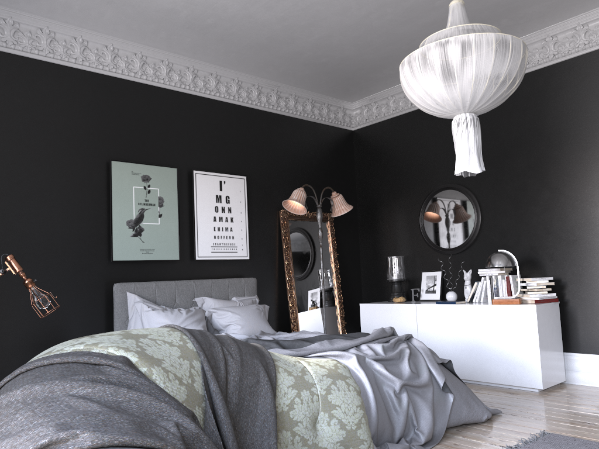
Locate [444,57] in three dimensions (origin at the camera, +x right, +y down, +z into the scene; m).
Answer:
(0.84, -1.03, 3.00)

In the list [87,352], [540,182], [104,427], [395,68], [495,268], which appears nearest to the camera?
[104,427]

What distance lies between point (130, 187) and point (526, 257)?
14.8 ft

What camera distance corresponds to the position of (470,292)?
6.11 meters

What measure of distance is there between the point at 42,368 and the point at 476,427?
3940 mm

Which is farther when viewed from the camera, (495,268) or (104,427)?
(495,268)

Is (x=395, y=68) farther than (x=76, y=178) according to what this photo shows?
Yes

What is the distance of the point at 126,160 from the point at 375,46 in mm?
3116

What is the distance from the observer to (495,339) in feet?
18.3

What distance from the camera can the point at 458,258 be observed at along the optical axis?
6.66 metres

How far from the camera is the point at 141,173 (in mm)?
5656

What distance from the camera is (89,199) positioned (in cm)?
531

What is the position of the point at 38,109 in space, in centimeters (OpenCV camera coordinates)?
(-255, -122, 507)

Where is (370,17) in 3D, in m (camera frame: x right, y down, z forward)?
(0.73, -2.24, 5.35)

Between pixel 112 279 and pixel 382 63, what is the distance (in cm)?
414

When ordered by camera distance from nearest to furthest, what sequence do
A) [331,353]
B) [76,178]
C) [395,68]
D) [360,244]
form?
[331,353] < [76,178] < [395,68] < [360,244]

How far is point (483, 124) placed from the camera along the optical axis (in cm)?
644

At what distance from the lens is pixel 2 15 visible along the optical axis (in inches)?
191

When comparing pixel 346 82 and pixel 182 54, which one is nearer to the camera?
pixel 182 54

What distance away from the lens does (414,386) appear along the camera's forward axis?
3.94 metres

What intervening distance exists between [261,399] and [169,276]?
4.53 metres

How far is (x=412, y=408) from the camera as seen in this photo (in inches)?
151

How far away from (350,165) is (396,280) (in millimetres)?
2013
